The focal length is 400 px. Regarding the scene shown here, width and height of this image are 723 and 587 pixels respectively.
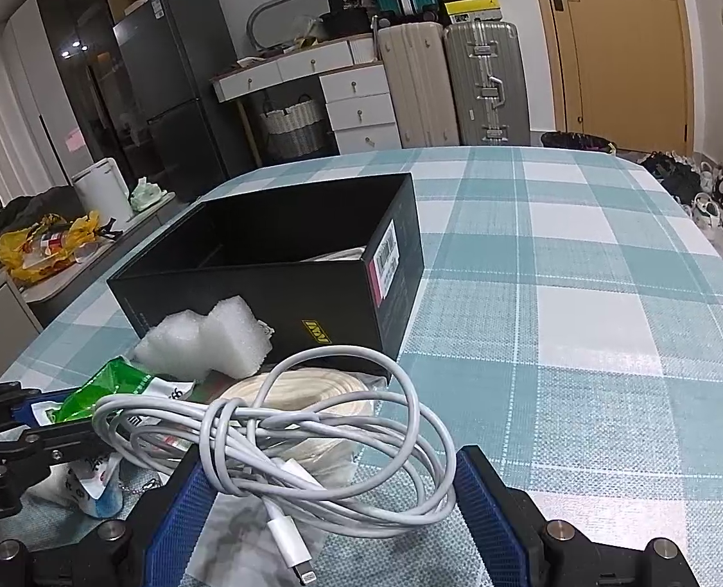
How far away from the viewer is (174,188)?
8.077 feet

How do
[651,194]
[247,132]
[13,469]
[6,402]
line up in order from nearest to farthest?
[13,469], [6,402], [651,194], [247,132]

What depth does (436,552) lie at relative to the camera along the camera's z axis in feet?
0.402

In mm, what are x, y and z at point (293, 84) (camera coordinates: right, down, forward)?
(-397, -1337, 2217)

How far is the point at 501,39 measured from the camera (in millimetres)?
1425

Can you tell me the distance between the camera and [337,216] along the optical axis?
0.920 ft

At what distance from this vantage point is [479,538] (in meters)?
0.082

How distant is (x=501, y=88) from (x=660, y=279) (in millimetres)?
1683

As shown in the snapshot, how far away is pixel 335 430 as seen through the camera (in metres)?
0.118

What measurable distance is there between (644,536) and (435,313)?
0.576ft

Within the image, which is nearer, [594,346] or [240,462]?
[240,462]

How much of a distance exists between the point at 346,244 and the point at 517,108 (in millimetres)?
1738

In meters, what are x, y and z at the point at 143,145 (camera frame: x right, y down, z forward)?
(-1.530, -1.135, 2.400)

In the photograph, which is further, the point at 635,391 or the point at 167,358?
the point at 167,358

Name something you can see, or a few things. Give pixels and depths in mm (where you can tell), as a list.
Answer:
- table (605, 294): 229 mm
- cable (316, 454)

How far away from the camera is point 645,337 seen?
191mm

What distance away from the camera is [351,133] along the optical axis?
1972 millimetres

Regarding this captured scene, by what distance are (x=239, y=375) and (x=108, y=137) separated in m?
3.172
